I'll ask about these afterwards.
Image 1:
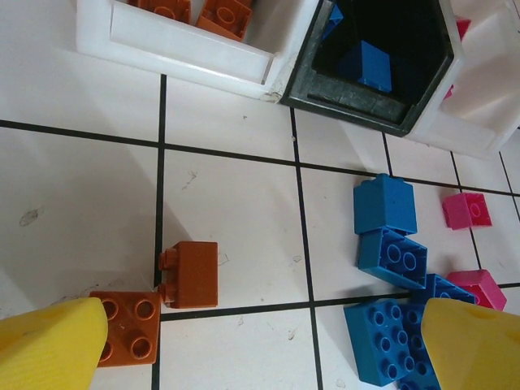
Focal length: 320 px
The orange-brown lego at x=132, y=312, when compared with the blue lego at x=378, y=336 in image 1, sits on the left.
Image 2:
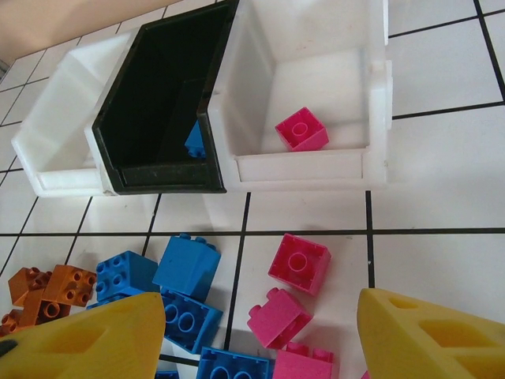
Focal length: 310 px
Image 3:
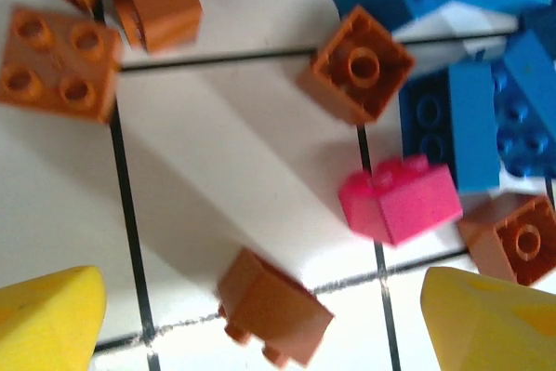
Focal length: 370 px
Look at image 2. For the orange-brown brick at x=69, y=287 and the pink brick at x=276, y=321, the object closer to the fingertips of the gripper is the pink brick.
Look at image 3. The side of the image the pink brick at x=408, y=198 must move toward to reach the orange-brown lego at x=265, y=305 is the left.
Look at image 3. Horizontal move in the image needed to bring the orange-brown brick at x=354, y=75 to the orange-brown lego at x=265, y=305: left.
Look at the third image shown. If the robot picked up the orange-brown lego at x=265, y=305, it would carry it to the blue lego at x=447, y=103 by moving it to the right in the frame.
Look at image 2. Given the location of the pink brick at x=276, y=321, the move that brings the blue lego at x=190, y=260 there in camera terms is 6.0 centimeters to the right, 2.8 centimeters down and 4.2 centimeters back.
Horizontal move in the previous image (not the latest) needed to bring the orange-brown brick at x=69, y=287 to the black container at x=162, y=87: right.
